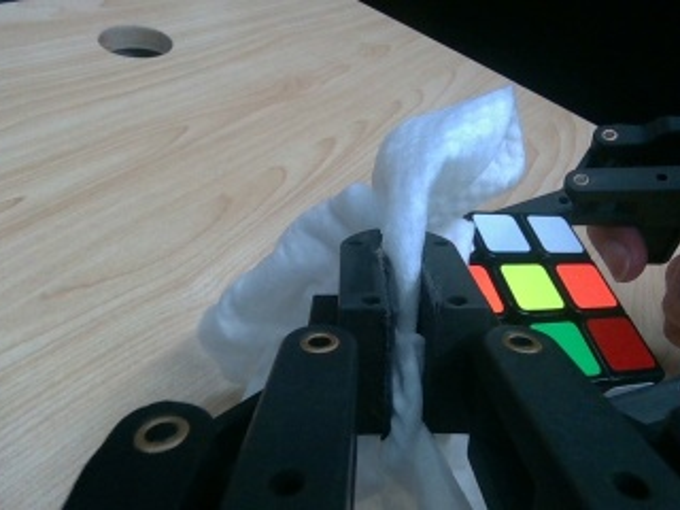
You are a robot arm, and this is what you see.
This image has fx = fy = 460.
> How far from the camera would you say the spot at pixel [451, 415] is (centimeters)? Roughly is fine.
approx. 8 centimeters
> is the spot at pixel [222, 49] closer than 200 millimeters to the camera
no
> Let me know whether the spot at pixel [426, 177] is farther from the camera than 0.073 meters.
yes
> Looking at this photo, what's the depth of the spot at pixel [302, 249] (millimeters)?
approx. 131 millimeters
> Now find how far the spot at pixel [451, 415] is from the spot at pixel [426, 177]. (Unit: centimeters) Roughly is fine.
approx. 5 centimeters
